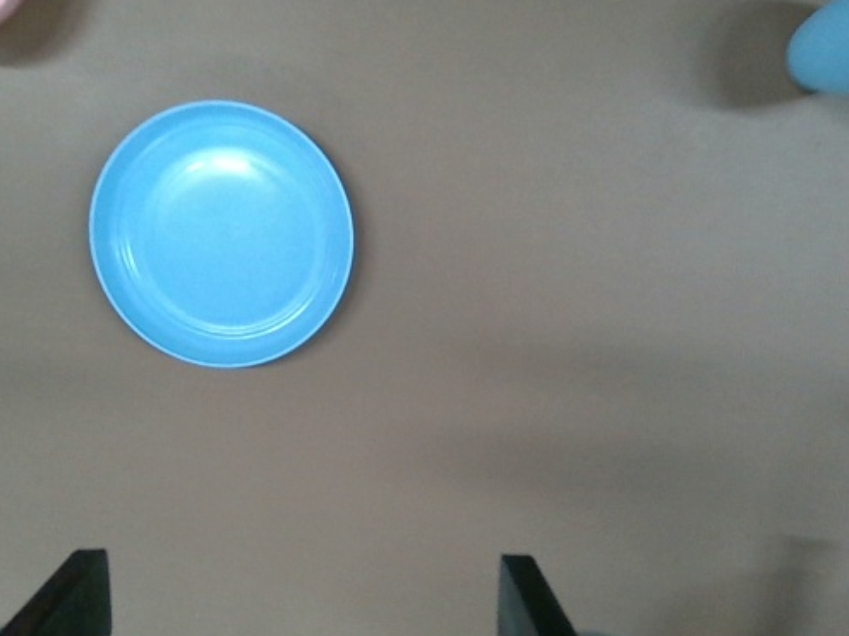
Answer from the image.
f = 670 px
Counting only the direction the gripper points, the blue plate seen at (x=222, y=234) is ahead of the jaw tips by 0.361 m.
The side-to-side move that centers the gripper on the blue plate seen at (x=222, y=234) is 0.087 m left.
The up/down offset of the blue plate seen at (x=222, y=234) from the tool axis, in the gripper frame, is 0.091 m up.
